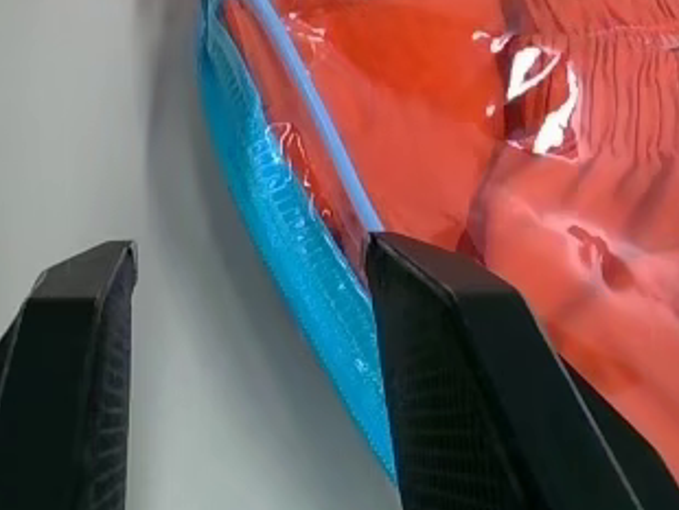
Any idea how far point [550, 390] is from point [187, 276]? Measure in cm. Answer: My estimate is 12.0 centimetres.
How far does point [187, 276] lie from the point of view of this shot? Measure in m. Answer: 0.180 metres from the camera.
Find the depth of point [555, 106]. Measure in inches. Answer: Point [555, 106] sits about 8.3 inches away.
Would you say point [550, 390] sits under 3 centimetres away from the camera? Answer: No.
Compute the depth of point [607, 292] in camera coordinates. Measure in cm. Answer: I'd say 19.4 centimetres.
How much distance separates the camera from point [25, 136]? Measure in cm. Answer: Looks like 18.5 centimetres.
